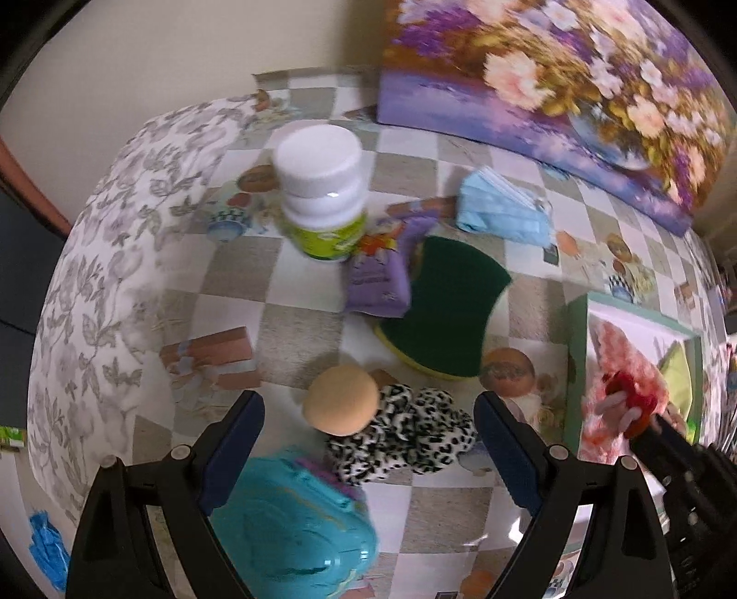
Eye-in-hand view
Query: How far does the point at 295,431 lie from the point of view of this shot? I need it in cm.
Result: ~18.9 cm
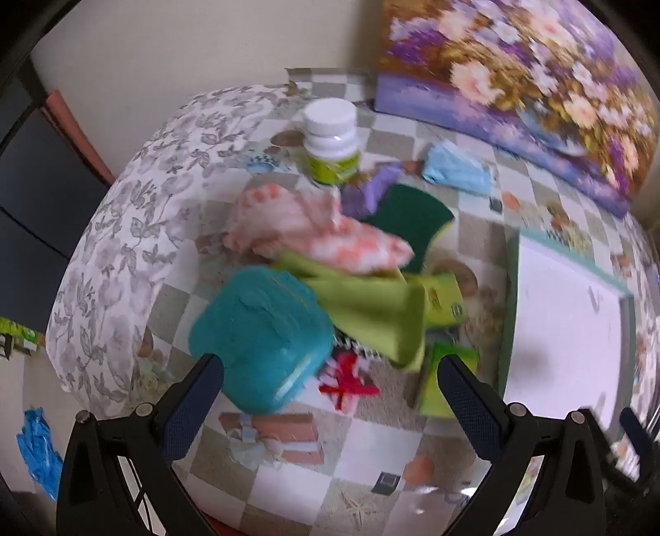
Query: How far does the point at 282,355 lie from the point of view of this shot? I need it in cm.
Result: ~13.6 cm
